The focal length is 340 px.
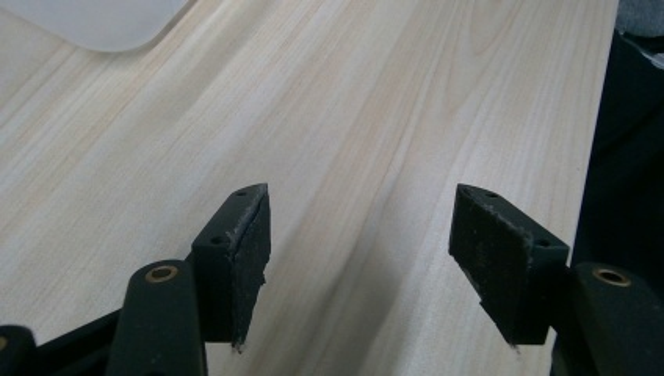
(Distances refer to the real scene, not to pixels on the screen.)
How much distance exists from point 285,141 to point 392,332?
84 millimetres

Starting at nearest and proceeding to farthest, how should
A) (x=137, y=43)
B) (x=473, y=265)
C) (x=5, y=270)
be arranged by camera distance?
(x=473, y=265) < (x=5, y=270) < (x=137, y=43)

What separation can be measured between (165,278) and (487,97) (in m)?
0.158

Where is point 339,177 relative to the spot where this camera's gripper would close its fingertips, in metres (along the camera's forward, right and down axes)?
(0.025, -0.007, -0.012)

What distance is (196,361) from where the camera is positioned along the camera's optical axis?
45 mm

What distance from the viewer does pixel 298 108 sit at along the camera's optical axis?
146 millimetres

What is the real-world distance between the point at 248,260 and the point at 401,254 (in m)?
0.073

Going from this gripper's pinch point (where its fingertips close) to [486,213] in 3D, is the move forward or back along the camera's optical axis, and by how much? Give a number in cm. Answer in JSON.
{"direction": "back", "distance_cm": 3.6}

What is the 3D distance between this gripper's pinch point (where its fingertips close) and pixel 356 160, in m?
0.035

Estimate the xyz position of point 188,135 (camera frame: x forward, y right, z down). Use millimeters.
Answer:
(135, -57, -21)

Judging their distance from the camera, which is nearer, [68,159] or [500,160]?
[68,159]

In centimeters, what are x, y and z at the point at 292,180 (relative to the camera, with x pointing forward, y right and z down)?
(13.5, -1.6, -0.3)

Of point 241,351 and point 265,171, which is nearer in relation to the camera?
point 241,351

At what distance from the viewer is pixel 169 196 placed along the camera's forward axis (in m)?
0.127

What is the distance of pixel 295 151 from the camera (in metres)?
0.140

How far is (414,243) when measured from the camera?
13.4 cm

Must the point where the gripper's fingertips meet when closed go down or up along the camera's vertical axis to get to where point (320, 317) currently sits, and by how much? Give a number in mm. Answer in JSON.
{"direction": "down", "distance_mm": 38}

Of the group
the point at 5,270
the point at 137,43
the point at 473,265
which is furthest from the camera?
the point at 137,43

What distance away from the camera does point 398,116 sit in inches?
5.99

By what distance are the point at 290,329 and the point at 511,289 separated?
0.248 ft

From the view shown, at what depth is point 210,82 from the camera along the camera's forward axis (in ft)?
0.473

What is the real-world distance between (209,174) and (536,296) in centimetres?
11.2

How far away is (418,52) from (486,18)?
0.160 ft

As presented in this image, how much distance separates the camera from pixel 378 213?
136 millimetres

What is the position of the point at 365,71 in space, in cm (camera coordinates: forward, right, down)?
(15.8, 1.6, -5.4)

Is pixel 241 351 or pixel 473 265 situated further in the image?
pixel 241 351

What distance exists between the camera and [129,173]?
127 mm
